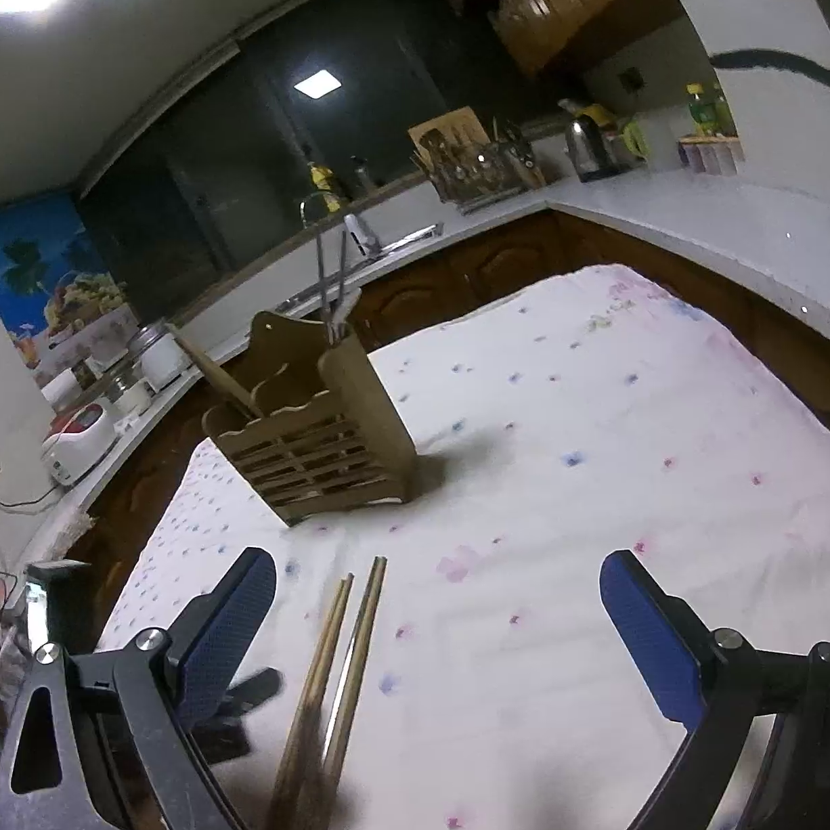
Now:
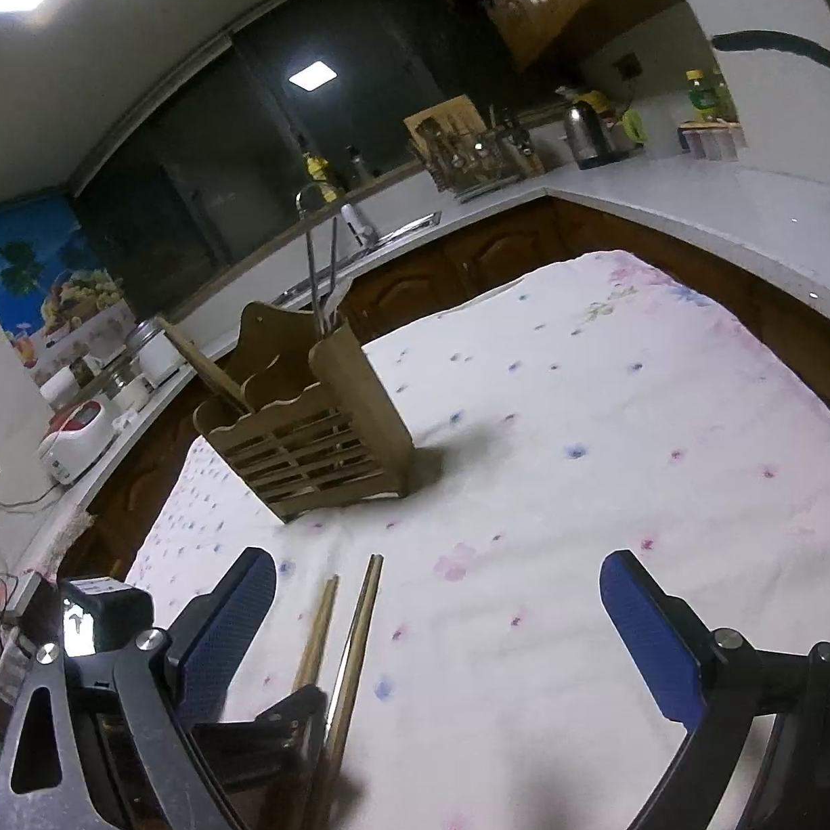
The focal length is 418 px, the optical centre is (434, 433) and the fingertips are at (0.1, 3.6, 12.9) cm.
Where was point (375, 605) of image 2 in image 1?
[378, 605]
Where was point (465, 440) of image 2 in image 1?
[467, 448]
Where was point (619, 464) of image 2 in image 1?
[617, 470]
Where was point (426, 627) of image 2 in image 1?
[429, 627]
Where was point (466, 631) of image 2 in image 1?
[468, 632]
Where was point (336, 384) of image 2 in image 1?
[343, 392]
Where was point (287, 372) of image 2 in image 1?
[295, 379]
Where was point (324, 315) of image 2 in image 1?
[333, 325]
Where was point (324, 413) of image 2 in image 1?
[331, 419]
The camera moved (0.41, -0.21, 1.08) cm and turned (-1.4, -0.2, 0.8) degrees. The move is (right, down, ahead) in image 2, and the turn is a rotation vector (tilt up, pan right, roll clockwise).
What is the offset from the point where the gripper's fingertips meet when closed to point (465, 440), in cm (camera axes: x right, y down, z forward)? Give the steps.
Same point in image 1: (467, 448)
Lens distortion: small
With the camera's turn undone = (467, 448) rotated by (1.4, 0.2, -0.8) degrees = (469, 437)
Parallax in x = 469 - 465 = 4 px, too small to triangulate
Estimated depth ≈ 35.8 cm
Right of the camera = (x - centre x) * depth / focal length = (465 - 434) * 35.8 / 418 = 2.7 cm
Down from the camera = (y - centre y) * depth / focal length = (440 - 433) * 35.8 / 418 = 0.6 cm
From the fingertips = (right, down, depth) - fingertips = (2.7, 0.6, 35.8) - (0.1, 3.6, 12.9) = (2.6, -3.0, 22.9) cm
Would closing now pinch that exact spot? no
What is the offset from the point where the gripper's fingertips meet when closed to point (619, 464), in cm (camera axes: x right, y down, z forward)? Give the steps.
Same point in image 1: (617, 470)
Lens distortion: small
With the camera's turn undone = (617, 470) rotated by (1.4, 0.2, -0.8) degrees = (619, 457)
Parallax in y = 457 - 464 = -7 px, too small to triangulate
Estimated depth ≈ 25.8 cm
Right of the camera ≈ 12.2 cm
Down from the camera ≈ 2.1 cm
From the fingertips = (right, down, depth) - fingertips = (12.2, 2.1, 25.8) - (0.1, 3.6, 12.9) = (12.1, -1.5, 12.9) cm
Would closing now pinch that exact spot? no
